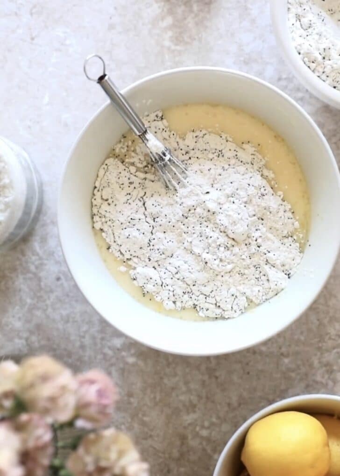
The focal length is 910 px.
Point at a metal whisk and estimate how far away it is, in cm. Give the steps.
Location: (141, 131)
Edges: (87, 57), (183, 185)
Size in pixels = √((183 − 87)² + (185 − 57)²) = 160 px
Actual size ≈ 14.4 cm
Distance from the camera = focal length × actual size ÷ size in pixels = 910 × 14.4 ÷ 160 = 81.9 cm
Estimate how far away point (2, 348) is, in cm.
90.6
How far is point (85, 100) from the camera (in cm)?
90.8
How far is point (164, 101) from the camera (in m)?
0.834
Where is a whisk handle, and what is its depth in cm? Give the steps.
Location: (118, 99)
Edges: (88, 57), (142, 132)
Size in pixels = √((142 − 88)² + (132 − 57)²) = 92 px
Actual size ≈ 8.1 cm
Distance from the camera = focal length × actual size ÷ size in pixels = 910 × 8.1 ÷ 92 = 80.1 cm
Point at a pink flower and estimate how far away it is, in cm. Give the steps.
Location: (47, 388)
Edges: (25, 358), (70, 420)
Size in pixels = √((70 − 25)² + (420 − 358)²) = 77 px
Actual size ≈ 4.5 cm
Distance from the camera = focal length × actual size ÷ size in pixels = 910 × 4.5 ÷ 77 = 53.2 cm
